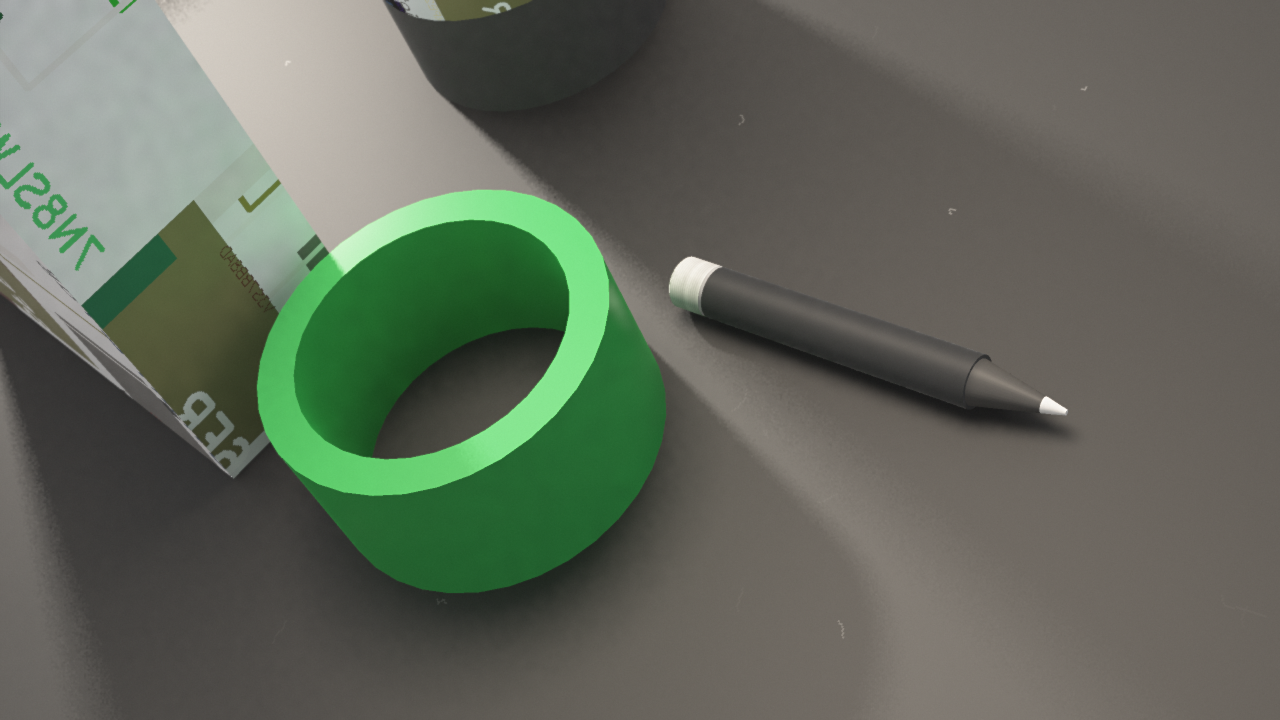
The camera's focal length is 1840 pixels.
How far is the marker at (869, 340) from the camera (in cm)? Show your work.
Physical span ≈ 1.4 cm
Edges: (860, 371), (877, 319)
Span in pixels = √((877 - 860)² + (371 - 319)²) = 55 px
Depth = focal length · physical span / span in pixels = 1840 · 1.4 / 55 = 46.8 cm
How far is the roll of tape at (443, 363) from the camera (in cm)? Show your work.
Physical span ≈ 10.7 cm
Edges: (370, 224), (552, 568)
Span in pixels = √((552 - 370)² + (568 - 224)²) = 389 px
Depth = focal length · physical span / span in pixels = 1840 · 10.7 / 389 = 50.6 cm
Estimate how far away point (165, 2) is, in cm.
68.0
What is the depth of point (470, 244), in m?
0.498
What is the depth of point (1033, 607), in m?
0.424
